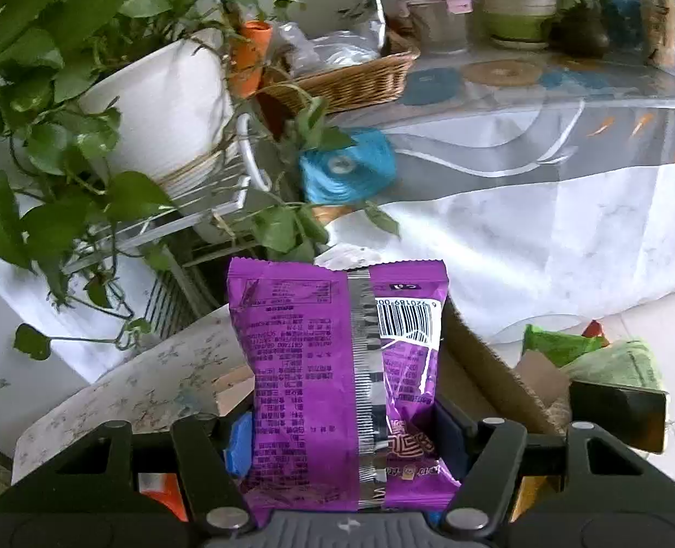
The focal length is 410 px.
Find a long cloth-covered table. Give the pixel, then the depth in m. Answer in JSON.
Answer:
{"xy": [578, 163], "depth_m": 0.422}

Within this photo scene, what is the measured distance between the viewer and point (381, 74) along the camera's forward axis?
1.380 feet

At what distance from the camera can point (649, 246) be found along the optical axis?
0.511 meters

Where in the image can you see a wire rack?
[207,192]

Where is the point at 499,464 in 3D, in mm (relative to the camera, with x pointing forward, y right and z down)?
(69, 32, 37)

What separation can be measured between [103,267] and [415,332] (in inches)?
13.80

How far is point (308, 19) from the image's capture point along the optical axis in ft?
1.958

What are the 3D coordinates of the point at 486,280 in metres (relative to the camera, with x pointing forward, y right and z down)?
(0.551, 0.211, 0.007)

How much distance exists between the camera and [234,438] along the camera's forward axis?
9.8 centimetres

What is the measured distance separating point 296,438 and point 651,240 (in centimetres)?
65.5

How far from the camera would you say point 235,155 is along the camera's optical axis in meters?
0.389

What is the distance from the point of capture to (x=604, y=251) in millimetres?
521

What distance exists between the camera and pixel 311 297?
13.4 cm

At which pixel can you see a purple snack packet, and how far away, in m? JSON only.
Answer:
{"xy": [338, 386], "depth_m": 0.117}

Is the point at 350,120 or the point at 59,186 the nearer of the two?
the point at 59,186

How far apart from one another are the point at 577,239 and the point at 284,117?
0.430m

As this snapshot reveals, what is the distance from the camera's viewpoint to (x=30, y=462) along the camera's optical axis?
1.245 ft

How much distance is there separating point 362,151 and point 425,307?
314 mm

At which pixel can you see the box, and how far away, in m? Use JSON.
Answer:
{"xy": [491, 370], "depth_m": 0.274}

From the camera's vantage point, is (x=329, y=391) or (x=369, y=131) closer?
(x=329, y=391)

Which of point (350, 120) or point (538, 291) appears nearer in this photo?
point (350, 120)
